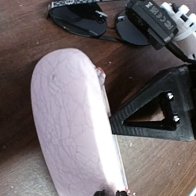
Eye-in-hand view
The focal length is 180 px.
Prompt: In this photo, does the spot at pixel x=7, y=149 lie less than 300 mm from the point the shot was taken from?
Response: yes

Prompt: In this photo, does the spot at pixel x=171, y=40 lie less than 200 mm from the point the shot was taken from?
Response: yes

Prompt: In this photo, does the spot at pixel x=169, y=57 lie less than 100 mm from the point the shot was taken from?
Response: no

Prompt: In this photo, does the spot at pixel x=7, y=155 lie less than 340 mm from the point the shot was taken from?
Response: yes

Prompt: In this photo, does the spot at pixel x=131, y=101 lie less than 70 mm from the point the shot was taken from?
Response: no

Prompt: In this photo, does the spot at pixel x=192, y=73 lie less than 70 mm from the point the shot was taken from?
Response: no

